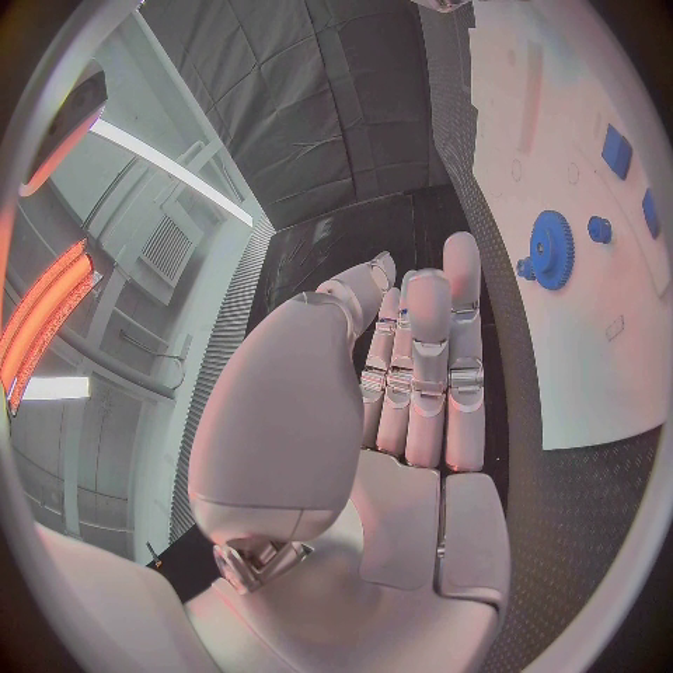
- If you measured from the camera, how much farther would pixel (288, 216) be than pixel (303, 185)?
- ~181 mm
- Please compute the straight-line distance between pixel (288, 216) and pixel (303, 185).
- ~239 mm
- depth of pixel (372, 247)
- ~923 mm
